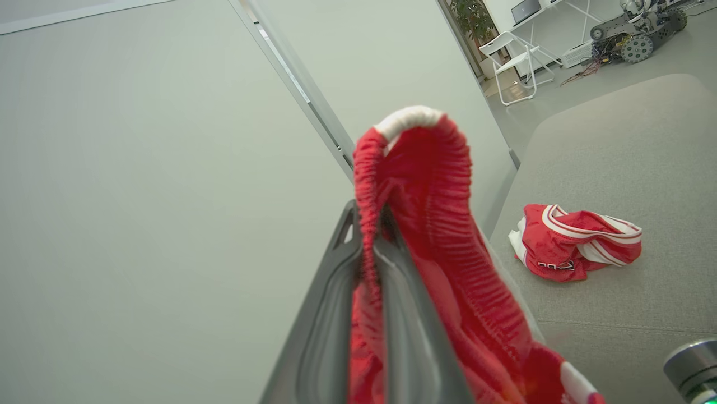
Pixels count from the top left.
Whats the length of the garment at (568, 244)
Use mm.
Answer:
233 mm
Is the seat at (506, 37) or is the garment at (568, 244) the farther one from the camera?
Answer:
the seat
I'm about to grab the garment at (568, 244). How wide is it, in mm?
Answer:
125 mm
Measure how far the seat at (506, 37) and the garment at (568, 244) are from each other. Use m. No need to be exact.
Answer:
2.97 m
